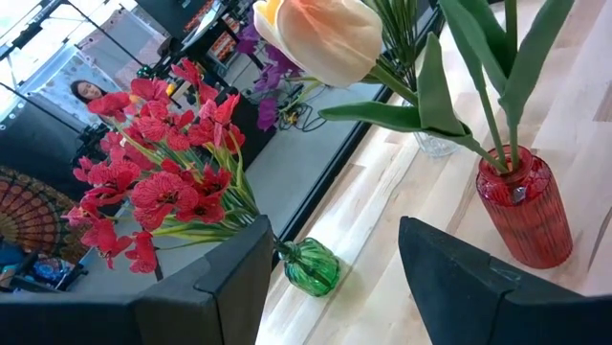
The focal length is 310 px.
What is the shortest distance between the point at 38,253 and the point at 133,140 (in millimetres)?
5216

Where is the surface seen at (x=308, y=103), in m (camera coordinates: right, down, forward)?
(-0.004, -0.676, 2.905)

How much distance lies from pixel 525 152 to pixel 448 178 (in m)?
0.19

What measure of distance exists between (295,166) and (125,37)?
262.9 centimetres

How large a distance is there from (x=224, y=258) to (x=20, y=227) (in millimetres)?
5339

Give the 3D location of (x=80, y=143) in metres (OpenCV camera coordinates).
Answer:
(-2.134, -0.300, 2.871)

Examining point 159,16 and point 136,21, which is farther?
point 136,21

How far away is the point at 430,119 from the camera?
15.7 centimetres

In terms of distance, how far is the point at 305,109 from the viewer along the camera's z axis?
112.27 inches

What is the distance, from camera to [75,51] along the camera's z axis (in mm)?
3116

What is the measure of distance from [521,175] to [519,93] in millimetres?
80

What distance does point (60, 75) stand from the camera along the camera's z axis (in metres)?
3.05

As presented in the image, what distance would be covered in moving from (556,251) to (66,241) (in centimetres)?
531.3

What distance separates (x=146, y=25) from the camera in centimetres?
352.6

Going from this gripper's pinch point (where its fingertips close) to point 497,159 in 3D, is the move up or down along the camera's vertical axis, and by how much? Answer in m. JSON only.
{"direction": "up", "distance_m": 0.031}

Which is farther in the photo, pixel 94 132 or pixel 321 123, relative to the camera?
pixel 94 132

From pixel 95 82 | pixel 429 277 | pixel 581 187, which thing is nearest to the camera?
pixel 429 277

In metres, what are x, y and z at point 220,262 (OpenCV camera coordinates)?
(-0.020, 0.020, 0.071)

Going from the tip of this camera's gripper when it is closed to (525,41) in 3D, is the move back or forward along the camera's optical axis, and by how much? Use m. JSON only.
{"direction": "forward", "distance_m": 0.034}

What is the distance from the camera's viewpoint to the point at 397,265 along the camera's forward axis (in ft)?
1.25

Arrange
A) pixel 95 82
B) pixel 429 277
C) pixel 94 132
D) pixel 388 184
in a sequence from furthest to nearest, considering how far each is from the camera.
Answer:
pixel 95 82 > pixel 94 132 > pixel 388 184 > pixel 429 277

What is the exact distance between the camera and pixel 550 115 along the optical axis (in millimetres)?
373

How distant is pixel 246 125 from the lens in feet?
9.08

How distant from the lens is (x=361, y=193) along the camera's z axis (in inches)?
19.62

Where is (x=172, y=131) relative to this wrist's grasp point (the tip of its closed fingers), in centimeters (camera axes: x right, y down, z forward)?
(-9.3, -4.5, 7.8)

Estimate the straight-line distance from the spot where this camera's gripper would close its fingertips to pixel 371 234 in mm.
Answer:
342

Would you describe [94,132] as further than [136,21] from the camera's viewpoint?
No
